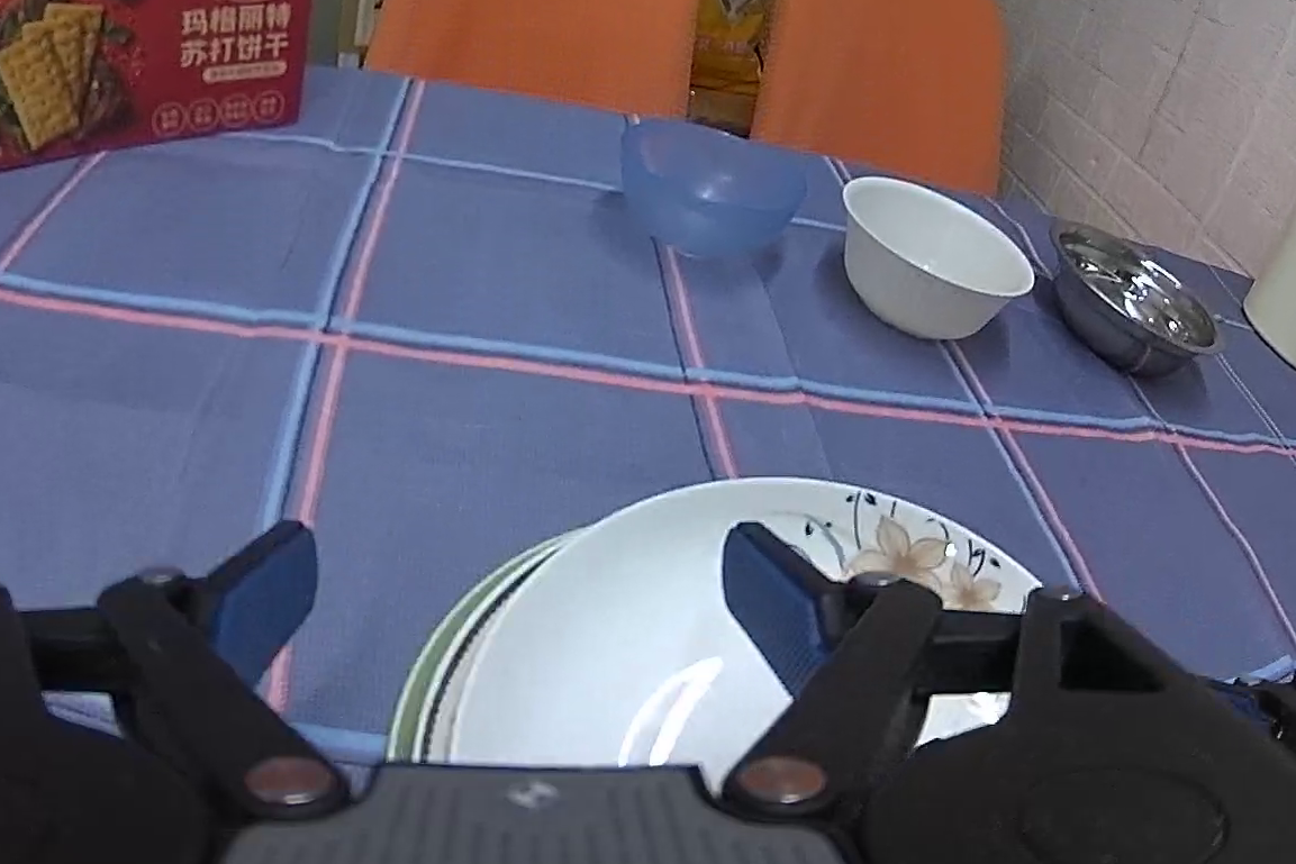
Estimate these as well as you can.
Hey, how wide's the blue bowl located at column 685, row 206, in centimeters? ~8.7 cm
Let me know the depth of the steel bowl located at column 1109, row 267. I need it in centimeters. ~47.3 cm
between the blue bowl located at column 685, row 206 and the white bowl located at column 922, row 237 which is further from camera The white bowl
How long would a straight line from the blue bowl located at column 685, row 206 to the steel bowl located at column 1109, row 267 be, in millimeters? ~328 mm
